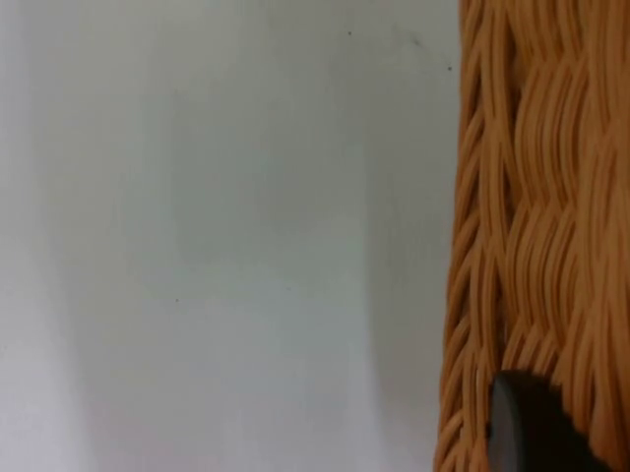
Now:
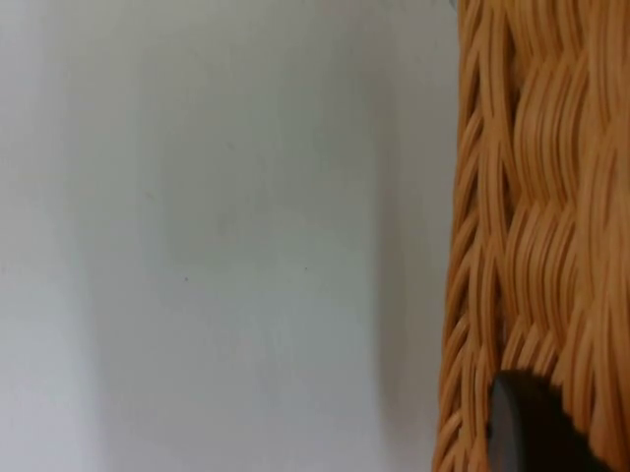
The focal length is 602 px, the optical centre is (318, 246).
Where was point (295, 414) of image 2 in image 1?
[283, 426]
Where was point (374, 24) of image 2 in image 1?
[347, 63]
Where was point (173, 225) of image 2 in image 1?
[165, 250]
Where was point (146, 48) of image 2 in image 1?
[137, 91]
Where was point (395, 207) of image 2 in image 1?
[372, 229]
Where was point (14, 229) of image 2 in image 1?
[19, 257]
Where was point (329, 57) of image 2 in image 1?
[306, 94]
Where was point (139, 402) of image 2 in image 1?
[135, 415]
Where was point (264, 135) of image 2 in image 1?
[247, 166]
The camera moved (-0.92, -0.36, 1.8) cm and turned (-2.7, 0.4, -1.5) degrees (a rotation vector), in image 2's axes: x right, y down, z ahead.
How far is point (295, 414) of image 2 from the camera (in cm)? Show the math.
Same point in image 1: (283, 426)
Lens distortion: small
With the camera's turn undone = (283, 426) rotated by (2.7, -0.4, 1.5) degrees = (275, 395)
Shift in x = 275 − 295 = -20 px
Pixels from centre = 275 − 318 = -43 px
Depth = (focal length × move right − pixels from centre × move ahead) / shift = (602 × (-0.92) − (-43) × 1.8) / (-20) = (-553.84 − (-77.4)) / (-20) = -476.44 / (-20) = 23.8 cm
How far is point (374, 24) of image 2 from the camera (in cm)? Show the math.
Same point in image 1: (347, 63)
Lens distortion: small
With the camera's turn undone = (347, 63) rotated by (2.7, -0.4, 1.5) degrees = (348, 32)
Shift in x = 348 − 374 = -26 px
Pixels from centre = 348 − 318 = 30 px
Depth = (focal length × move right − pixels from centre × move ahead) / shift = (602 × (-0.92) − 30 × 1.8) / (-26) = (-553.84 − 54) / (-26) = -607.84 / (-26) = 23.4 cm
